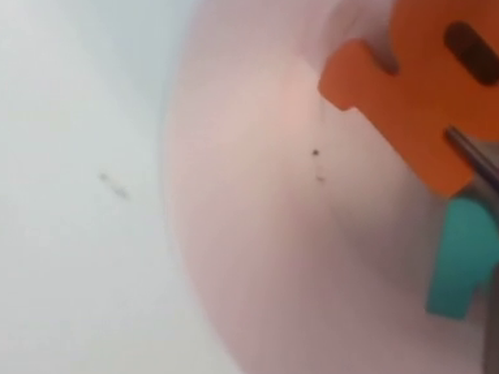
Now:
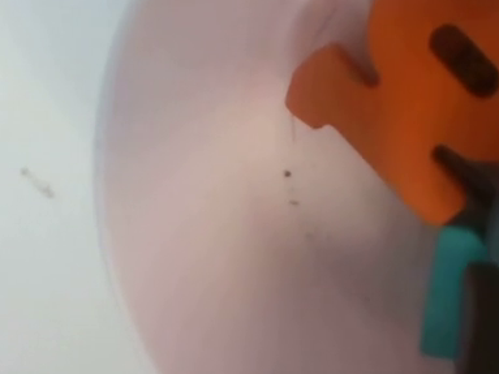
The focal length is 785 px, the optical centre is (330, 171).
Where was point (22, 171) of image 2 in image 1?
[103, 172]
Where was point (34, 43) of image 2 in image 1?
[118, 60]
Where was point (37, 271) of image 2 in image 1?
[112, 262]
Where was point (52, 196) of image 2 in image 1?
[129, 194]
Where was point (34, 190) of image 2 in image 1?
[113, 190]
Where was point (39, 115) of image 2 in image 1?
[120, 123]
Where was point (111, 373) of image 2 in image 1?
[175, 355]
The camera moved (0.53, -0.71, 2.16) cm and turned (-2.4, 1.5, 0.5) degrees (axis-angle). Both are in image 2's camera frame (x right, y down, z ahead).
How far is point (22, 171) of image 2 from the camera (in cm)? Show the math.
Match in image 1: (103, 172)
Lens distortion: small
Without the rotation = (103, 172) rotated by (2.4, -1.5, -0.5) degrees = (80, 141)
Parallax in x = 80 - 22 = 58 px
Pixels from centre = 80 - 330 = -250 px
Depth = (focal length × move right - pixels from centre × move ahead) / parallax = (785 × 0.53 - (-250) × 2.16) / 58 = (416.05 - (-540)) / 58 = 956.05 / 58 = 16.5 cm
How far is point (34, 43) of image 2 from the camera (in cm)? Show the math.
Match in image 1: (118, 60)
Lens distortion: small
Without the rotation = (118, 60) rotated by (2.4, -1.5, -0.5) degrees = (93, 27)
Parallax in x = 93 - 34 = 59 px
Pixels from centre = 93 - 330 = -237 px
Depth = (focal length × move right - pixels from centre × move ahead) / parallax = (785 × 0.53 - (-237) × 2.16) / 59 = (416.05 - (-511.92)) / 59 = 927.97 / 59 = 15.7 cm
